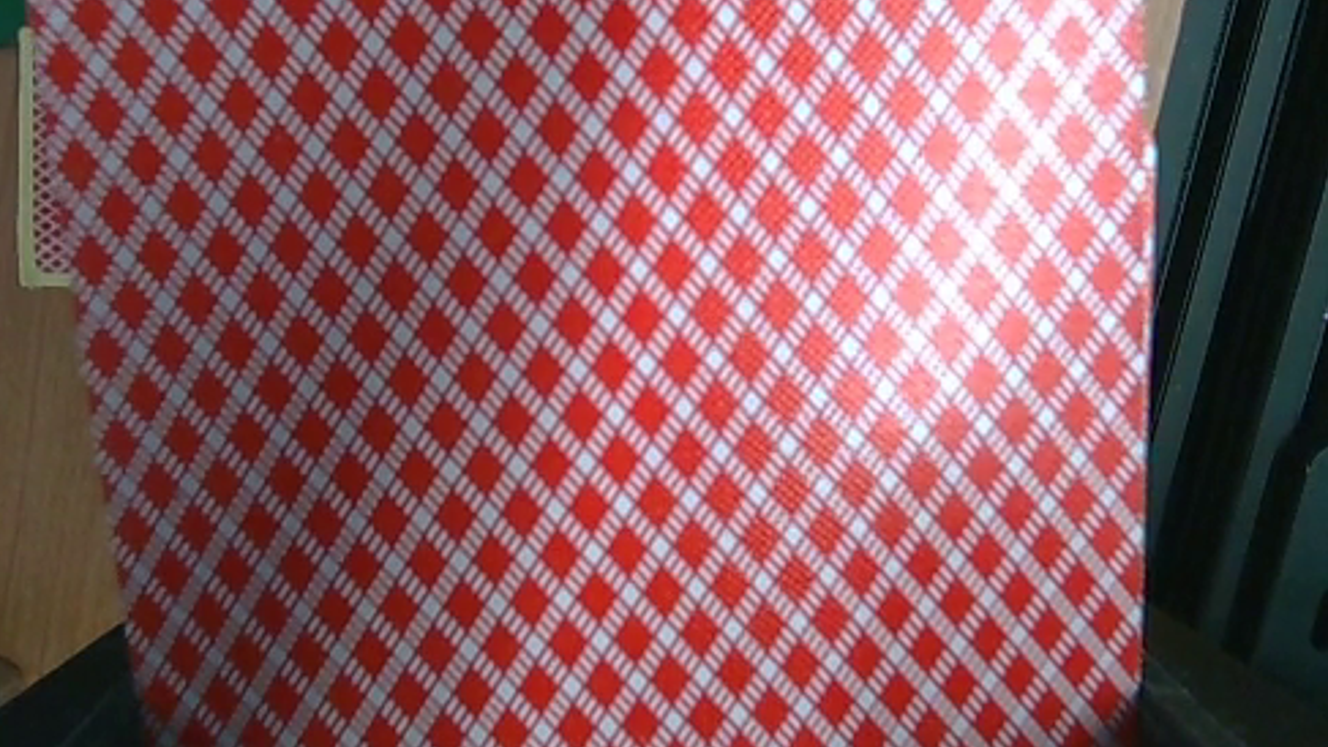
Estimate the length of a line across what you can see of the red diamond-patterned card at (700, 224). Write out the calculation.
Real size: about 6.4 cm
Opposite edges: (73, 230), (1148, 221)
Size in the image = sqrt((1148 - 73)^2 + (230 - 221)^2) = 1075 px
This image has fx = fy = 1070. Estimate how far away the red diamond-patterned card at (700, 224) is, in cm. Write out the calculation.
Depth = focal length * real size / size in the image = 1070 * 6.4 / 1075 = 6.4 cm
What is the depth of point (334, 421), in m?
0.06
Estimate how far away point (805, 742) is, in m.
0.06
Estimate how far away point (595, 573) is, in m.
0.07
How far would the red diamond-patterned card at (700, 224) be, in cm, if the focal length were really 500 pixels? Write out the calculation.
Depth = focal length * real size / size in the image = 500 * 6.4 / 1075 = 3.0 cm
